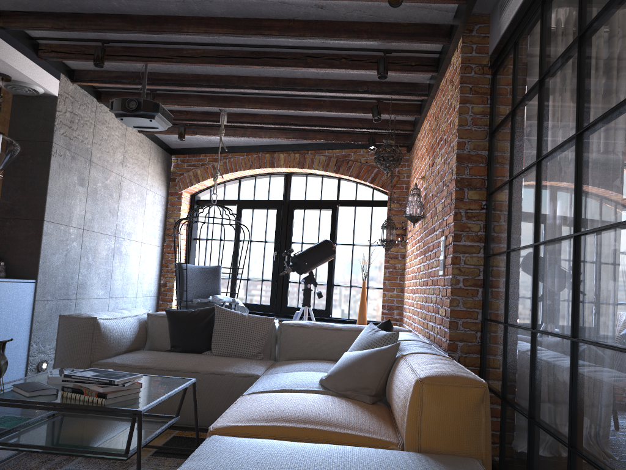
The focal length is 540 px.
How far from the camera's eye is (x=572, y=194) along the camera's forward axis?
2038 mm

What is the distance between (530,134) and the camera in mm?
2583

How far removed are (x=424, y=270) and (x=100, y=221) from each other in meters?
3.31

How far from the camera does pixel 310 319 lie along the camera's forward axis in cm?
680

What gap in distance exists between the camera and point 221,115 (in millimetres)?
5726

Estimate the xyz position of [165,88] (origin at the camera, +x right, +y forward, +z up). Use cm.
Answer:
(-140, 518, 143)

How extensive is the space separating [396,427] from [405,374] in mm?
242

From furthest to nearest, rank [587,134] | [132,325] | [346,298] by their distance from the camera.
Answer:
[346,298]
[132,325]
[587,134]

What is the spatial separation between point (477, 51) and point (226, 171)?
14.4 feet

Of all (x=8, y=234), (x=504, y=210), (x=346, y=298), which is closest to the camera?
(x=504, y=210)

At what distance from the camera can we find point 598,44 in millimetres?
1887

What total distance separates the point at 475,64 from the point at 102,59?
9.10 feet

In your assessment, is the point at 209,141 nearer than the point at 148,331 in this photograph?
No

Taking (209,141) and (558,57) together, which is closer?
(558,57)

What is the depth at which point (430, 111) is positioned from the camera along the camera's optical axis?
15.7 ft

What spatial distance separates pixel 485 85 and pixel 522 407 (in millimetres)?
1966

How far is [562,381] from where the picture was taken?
2.03 m

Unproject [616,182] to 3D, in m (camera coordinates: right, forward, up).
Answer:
(0.95, 1.70, 0.17)

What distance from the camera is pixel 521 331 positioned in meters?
2.54

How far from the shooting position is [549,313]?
2.20 m

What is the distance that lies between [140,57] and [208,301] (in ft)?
7.83

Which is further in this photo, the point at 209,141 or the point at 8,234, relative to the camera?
the point at 209,141

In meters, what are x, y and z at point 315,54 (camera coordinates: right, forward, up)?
(0.02, 4.17, 1.41)
